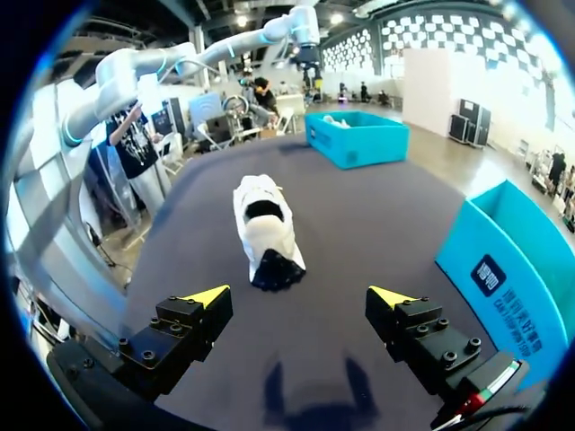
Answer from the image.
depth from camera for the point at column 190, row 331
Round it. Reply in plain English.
About 0.06 m from the camera.
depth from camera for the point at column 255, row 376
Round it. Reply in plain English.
About 0.18 m from the camera.
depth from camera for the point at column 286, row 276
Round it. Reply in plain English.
About 0.28 m from the camera.
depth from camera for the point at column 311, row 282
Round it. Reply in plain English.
About 0.29 m from the camera.
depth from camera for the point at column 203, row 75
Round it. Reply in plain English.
About 4.11 m from the camera.
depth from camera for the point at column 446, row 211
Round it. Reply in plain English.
About 0.39 m from the camera.
